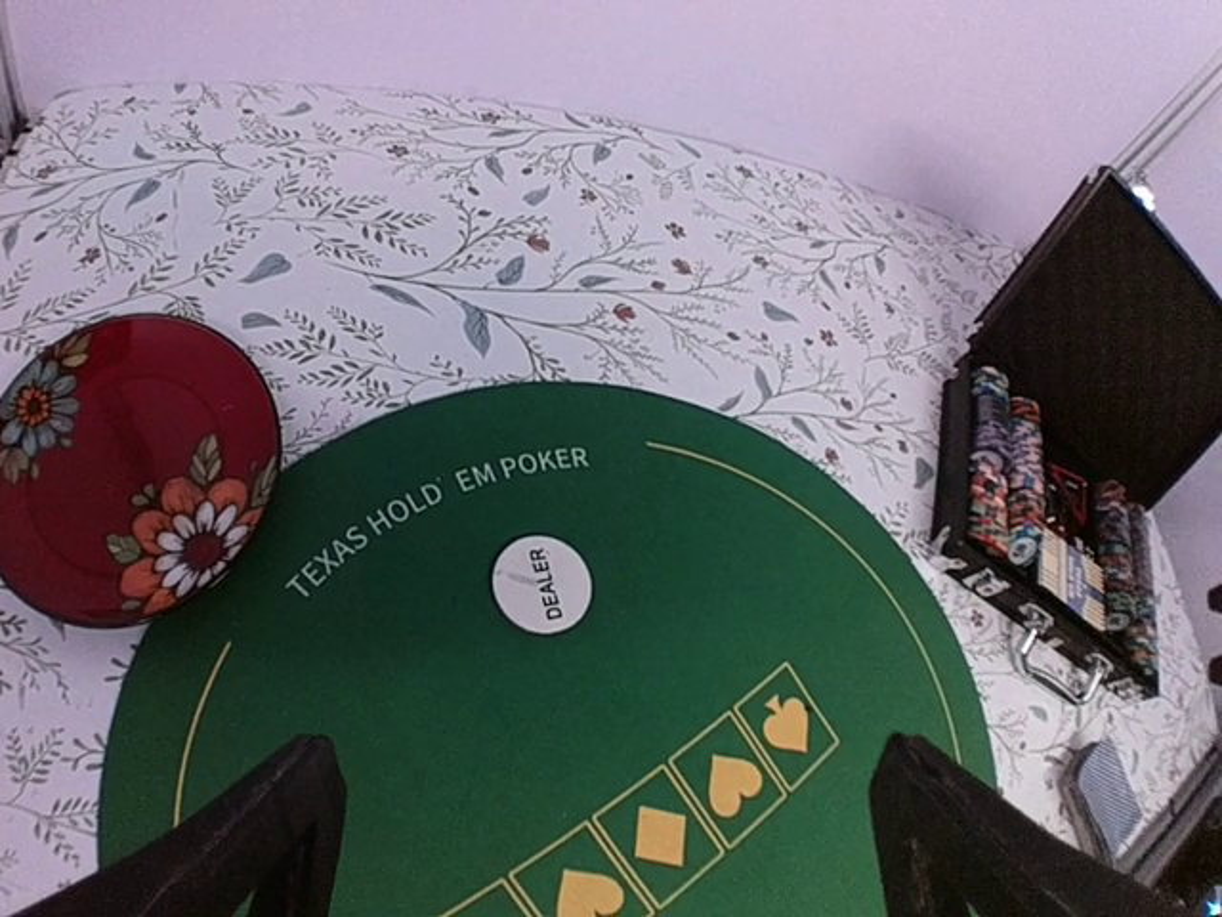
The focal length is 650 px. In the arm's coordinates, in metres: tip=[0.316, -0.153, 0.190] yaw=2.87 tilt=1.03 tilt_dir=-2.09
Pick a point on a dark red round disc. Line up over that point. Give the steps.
Dark red round disc: at (142, 425)
Where the gripper would land: (448, 785)
Error right in the picture ~ -0.166 m
Error up in the picture ~ 0.138 m
Picture right, in the arm's axes = (cos(yaw), sin(yaw)) = (cos(2.87), sin(2.87)) = (-0.963, 0.268)
Picture up, in the arm's axes = (-sin(yaw), cos(yaw)) = (-0.268, -0.963)
Move = error right * picture right + error up * picture up = -0.166 * (-0.963, 0.268) + 0.138 * (-0.268, -0.963) = (0.123, -0.177) m
Goal = tip + move = (0.316, -0.153) + (0.123, -0.177) = (0.439, -0.330) m
Distance to move = sqrt(0.123**2 + (-0.177)**2) = 0.216 m
Lined up before the move (within 0.02 m)? 0.216 >= 0.02, so no
